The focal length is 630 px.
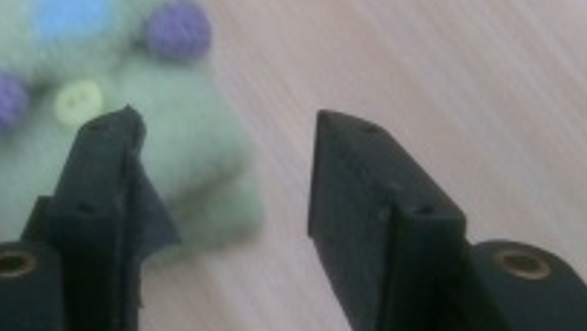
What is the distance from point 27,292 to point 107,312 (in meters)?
0.013

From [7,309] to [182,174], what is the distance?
3.15 inches

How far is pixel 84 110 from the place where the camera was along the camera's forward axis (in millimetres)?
130

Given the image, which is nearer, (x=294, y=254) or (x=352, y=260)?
(x=352, y=260)

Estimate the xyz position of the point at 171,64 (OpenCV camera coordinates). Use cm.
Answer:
(-2.7, -2.2, 13.6)

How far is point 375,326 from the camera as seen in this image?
3.28 inches

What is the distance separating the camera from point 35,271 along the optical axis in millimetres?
66

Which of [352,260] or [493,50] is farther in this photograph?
[493,50]

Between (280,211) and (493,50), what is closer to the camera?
(280,211)

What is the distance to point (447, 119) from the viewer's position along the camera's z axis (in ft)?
0.609

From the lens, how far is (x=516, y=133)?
0.188 meters

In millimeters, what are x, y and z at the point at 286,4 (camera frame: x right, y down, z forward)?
(-3, -48, 188)

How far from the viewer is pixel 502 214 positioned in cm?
17.9

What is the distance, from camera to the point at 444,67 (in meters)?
0.190

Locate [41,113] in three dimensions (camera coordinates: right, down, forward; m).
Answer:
(-0.055, -0.011, 0.129)

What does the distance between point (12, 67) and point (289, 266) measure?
0.279ft

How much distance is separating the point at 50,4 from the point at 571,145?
14.4 centimetres

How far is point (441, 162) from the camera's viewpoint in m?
0.181

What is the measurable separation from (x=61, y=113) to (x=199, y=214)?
48mm

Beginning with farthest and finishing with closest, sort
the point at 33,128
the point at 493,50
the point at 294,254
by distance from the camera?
the point at 493,50 > the point at 294,254 > the point at 33,128

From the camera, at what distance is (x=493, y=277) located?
0.074 m

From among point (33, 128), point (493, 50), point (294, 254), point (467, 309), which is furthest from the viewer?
point (493, 50)
